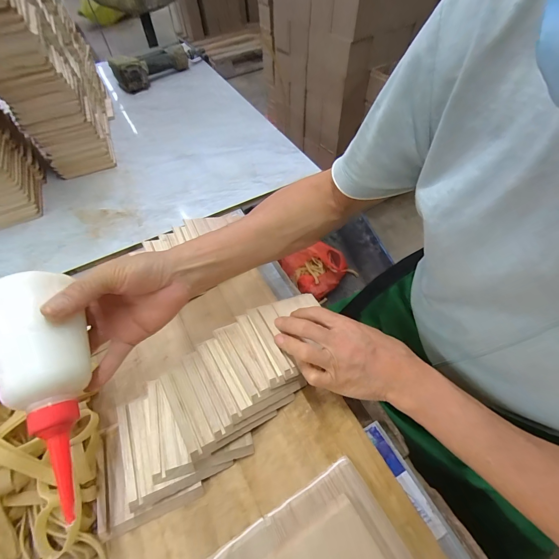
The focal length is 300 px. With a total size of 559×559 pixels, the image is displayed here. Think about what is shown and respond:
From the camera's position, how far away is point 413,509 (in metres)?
0.274

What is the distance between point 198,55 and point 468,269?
39.22 inches

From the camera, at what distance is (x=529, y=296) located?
20.5cm

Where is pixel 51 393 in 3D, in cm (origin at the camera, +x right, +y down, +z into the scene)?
(-15.9, 8.0, 20.7)

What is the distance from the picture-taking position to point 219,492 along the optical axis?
0.934 ft

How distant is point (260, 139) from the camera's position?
24.61 inches

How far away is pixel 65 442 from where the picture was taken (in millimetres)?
206

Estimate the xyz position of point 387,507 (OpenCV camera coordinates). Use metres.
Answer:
(0.098, 0.208, 0.270)

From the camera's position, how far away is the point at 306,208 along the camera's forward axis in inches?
13.41

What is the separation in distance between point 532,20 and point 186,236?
0.406 m

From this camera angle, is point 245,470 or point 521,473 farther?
point 245,470

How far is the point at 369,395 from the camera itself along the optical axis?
0.967 ft

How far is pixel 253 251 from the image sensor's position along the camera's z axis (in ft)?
1.066

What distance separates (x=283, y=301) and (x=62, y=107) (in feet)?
1.605

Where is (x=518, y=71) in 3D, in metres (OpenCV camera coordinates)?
(0.145, -0.127, 0.180)

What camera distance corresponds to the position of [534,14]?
0.166 m

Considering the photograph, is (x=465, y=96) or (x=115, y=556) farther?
(x=115, y=556)

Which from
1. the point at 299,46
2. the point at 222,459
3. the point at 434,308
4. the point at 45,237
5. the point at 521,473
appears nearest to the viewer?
the point at 521,473

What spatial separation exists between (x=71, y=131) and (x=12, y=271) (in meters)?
0.262

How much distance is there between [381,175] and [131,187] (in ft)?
1.485

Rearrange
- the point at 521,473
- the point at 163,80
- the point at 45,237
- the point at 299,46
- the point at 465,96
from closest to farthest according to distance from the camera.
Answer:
the point at 465,96, the point at 521,473, the point at 45,237, the point at 163,80, the point at 299,46

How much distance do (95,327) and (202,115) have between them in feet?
1.940

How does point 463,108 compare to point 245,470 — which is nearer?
point 463,108
